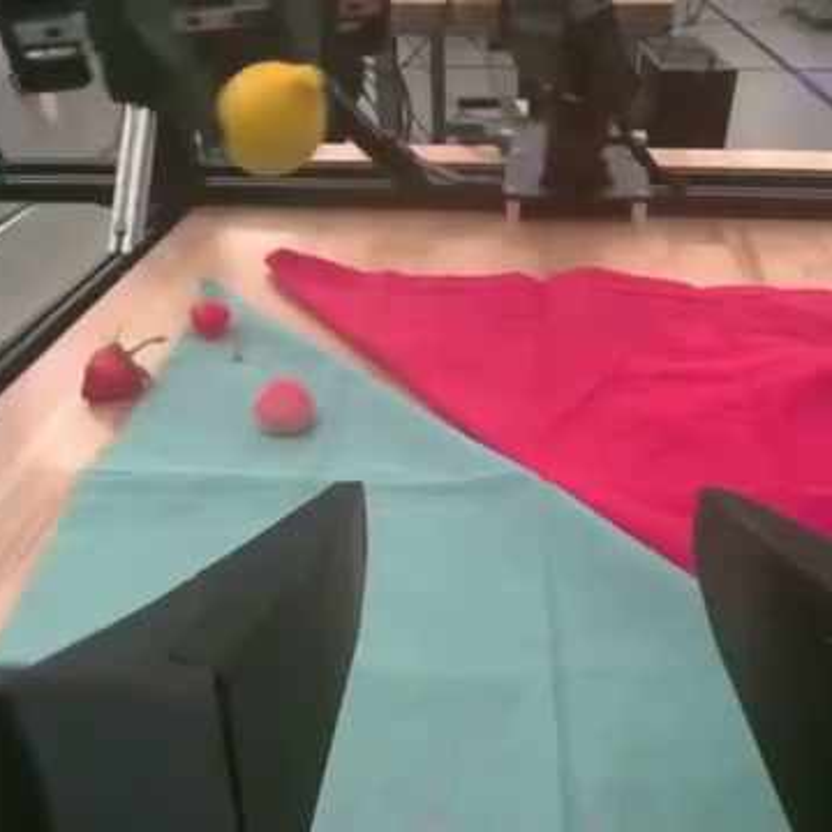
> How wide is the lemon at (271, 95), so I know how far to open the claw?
4.6 cm
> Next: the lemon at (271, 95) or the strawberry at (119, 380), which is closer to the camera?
The lemon
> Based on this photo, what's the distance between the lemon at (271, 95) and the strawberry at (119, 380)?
20.3 cm
